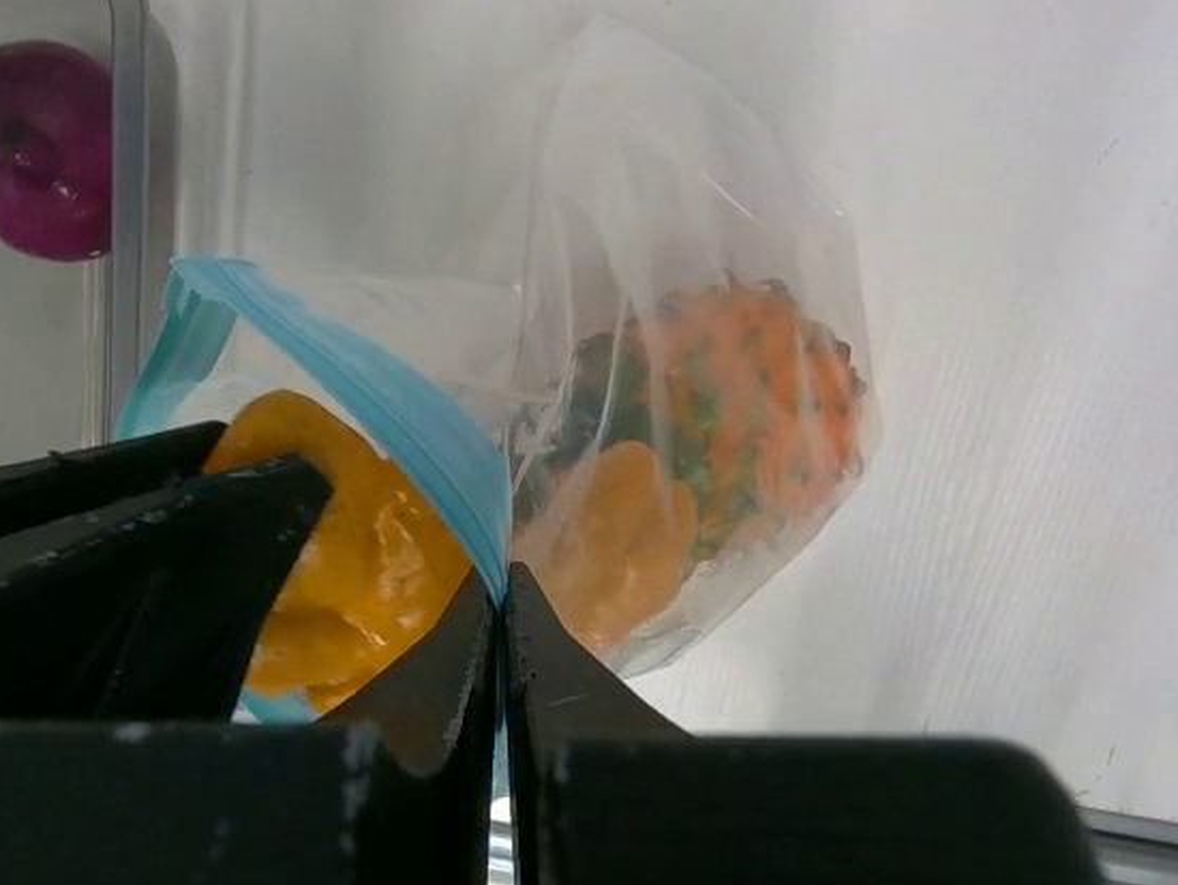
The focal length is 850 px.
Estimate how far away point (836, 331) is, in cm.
36.2
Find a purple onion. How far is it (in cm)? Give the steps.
Position in the image: (28, 123)
Edges: (26, 41), (26, 253)
Size in the image = 253 - 41 = 212 px
Physical size ≈ 7.6 cm
Depth = focal length * physical size / size in the image = 850 * 7.6 / 212 = 30.5 cm
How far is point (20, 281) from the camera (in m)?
0.390
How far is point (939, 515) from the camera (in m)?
0.382
